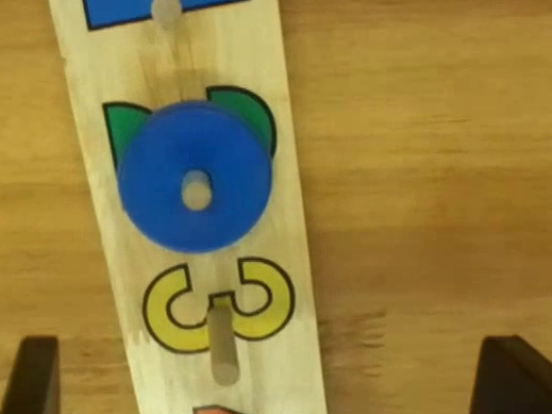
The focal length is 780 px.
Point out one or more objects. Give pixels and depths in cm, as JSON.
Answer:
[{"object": "pale wooden board", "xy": [286, 387], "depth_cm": 23.0}]

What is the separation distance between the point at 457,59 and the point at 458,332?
0.08m

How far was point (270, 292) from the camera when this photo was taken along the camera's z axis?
0.724ft

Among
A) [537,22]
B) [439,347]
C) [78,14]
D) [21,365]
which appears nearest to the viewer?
[21,365]

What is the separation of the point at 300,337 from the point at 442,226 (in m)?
0.05

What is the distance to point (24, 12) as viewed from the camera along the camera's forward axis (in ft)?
0.64

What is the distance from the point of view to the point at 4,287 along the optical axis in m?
0.21

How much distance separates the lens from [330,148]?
8.46 inches

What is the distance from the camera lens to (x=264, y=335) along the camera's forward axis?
0.22 m

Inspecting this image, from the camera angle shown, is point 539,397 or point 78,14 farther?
point 78,14

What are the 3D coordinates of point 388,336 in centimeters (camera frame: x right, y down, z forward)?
(3.2, 3.8, 23.4)

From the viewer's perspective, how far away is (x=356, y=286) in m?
0.23

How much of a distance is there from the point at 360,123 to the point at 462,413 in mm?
95

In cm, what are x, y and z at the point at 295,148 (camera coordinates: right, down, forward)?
(0.4, -1.5, 21.0)

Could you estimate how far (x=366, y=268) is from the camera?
22.7 cm

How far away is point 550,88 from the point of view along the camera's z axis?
0.716ft

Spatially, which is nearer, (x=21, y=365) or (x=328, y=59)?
(x=21, y=365)

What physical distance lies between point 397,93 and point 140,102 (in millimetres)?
66
